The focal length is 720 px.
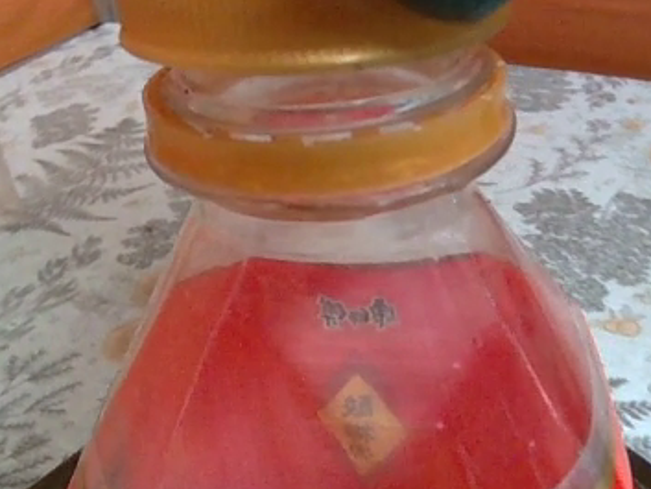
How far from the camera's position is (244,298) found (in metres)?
0.073

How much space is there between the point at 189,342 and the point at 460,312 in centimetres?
2.8

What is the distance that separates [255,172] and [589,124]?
47.5cm

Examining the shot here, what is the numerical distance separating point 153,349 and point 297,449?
0.072 ft

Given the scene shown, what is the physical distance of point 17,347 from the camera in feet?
1.127

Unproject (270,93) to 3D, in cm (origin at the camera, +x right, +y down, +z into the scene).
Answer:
(-0.5, -1.4, 6.7)

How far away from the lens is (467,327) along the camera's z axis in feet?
0.239

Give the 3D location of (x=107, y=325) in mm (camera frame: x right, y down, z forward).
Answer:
(-106, 39, 353)

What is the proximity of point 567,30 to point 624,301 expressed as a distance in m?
0.341

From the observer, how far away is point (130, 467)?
0.070 m

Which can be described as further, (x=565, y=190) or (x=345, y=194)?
(x=565, y=190)

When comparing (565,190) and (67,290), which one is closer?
(67,290)

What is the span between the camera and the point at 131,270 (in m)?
0.390

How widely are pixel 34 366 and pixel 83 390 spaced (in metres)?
0.032

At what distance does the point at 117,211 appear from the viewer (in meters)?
0.440

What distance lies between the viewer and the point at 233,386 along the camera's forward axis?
0.224ft

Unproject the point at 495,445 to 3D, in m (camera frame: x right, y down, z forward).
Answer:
(0.016, 0.018, 0.066)

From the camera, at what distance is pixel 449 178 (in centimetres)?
7.3

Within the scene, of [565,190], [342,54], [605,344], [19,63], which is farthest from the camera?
[19,63]

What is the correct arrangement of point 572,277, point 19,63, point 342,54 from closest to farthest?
point 342,54, point 572,277, point 19,63

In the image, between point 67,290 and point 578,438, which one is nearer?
point 578,438

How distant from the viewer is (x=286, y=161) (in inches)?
2.73
